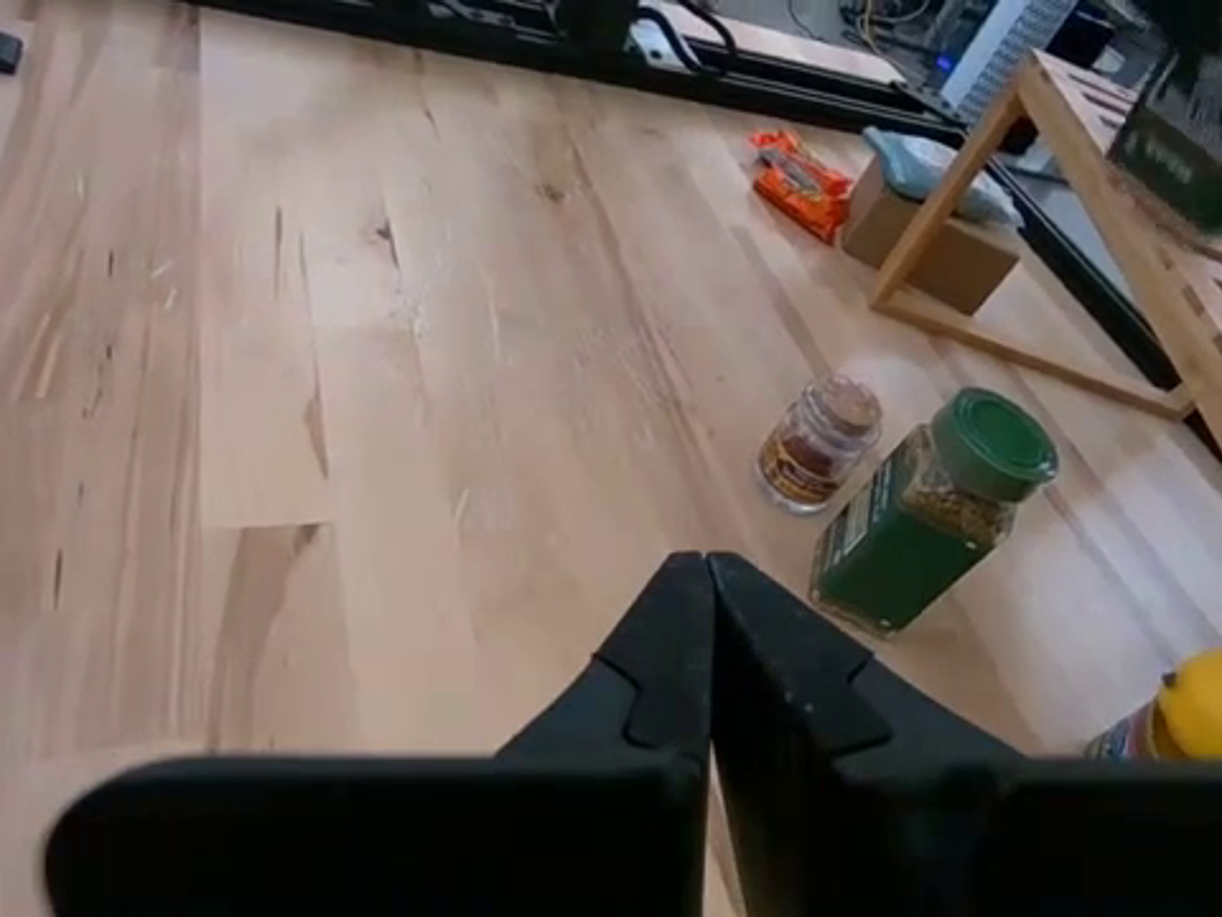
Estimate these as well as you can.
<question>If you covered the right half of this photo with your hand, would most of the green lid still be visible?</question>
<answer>No</answer>
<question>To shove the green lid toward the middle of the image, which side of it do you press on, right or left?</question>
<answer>Right</answer>
